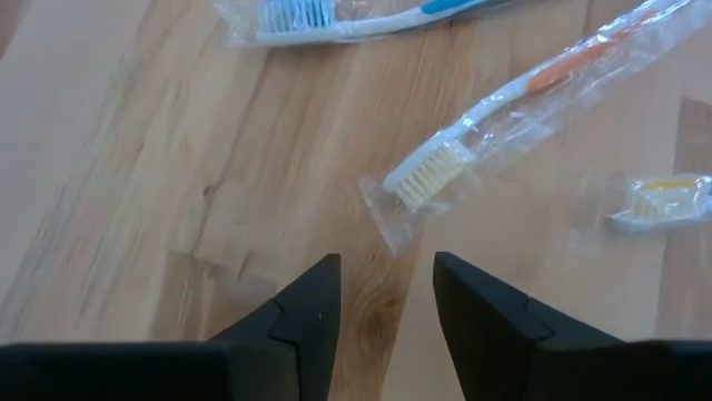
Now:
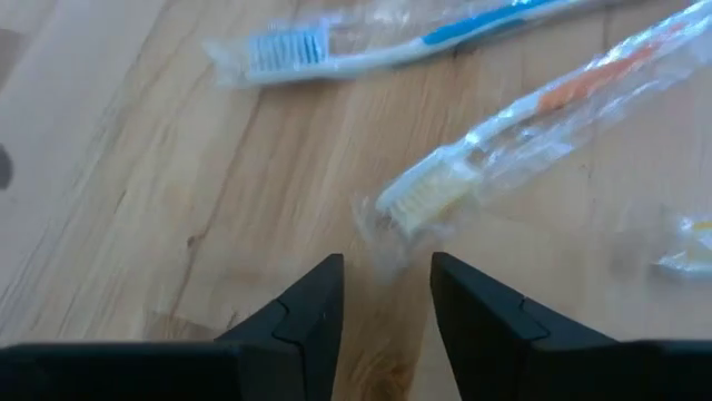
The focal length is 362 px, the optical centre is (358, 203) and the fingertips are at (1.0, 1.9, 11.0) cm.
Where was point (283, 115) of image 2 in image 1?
[290, 75]
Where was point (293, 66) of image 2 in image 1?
[300, 28]
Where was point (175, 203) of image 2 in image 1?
[189, 156]
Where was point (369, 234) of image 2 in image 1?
[377, 211]
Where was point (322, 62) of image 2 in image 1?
[328, 27]
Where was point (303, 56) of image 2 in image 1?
[310, 19]
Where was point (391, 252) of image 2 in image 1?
[397, 226]
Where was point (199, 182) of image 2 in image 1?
[212, 136]
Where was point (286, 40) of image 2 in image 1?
[294, 4]
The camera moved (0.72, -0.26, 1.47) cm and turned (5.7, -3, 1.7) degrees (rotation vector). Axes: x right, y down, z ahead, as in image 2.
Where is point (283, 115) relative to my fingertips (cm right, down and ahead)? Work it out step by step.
Match in image 1: (290, 75)
Lens distortion: small
Without the rotation = (290, 75) rotated by (-5.7, 3, -1.7) degrees = (308, 117)
Shift in x = 308 − 283 = 25 px
Pixels from centre = 308 − 358 = -50 px
Depth = (focal length × move right − pixels from centre × move ahead) / shift = (362 × 0.72 − (-50) × 1.47) / 25 = (260.64 − (-73.5)) / 25 = 334.14 / 25 = 13.4 cm
Right of the camera = (x − centre x) × depth / focal length = (283 − 358) × 13.4 / 362 = -2.8 cm
Down from the camera = (y − centre y) × depth / focal length = (115 − 203) × 13.4 / 362 = -3.3 cm
From the fingertips = (right, down, depth) − fingertips = (-2.8, -3.3, 13.4) − (1.0, 1.9, 11.0) = (-3.8, -5.2, 2.4) cm
Between the fingers? no
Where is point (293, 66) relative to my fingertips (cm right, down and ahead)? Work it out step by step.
Match in image 1: (300, 28)
Lens distortion: small
Without the rotation = (300, 28) rotated by (-5.7, 3, -1.7) degrees = (317, 73)
Shift in x = 317 − 293 = 24 px
Pixels from centre = 317 − 358 = -41 px
Depth = (focal length × move right − pixels from centre × move ahead) / shift = (362 × 0.72 − (-41) × 1.47) / 24 = (260.64 − (-60.27)) / 24 = 320.91 / 24 = 13.4 cm
Right of the camera = (x − centre x) × depth / focal length = (293 − 358) × 13.4 / 362 = -2.4 cm
Down from the camera = (y − centre y) × depth / focal length = (66 − 203) × 13.4 / 362 = -5.1 cm
From the fingertips = (right, down, depth) − fingertips = (-2.4, -5.1, 13.4) − (1.0, 1.9, 11.0) = (-3.4, -7.0, 2.4) cm
Between the fingers? no
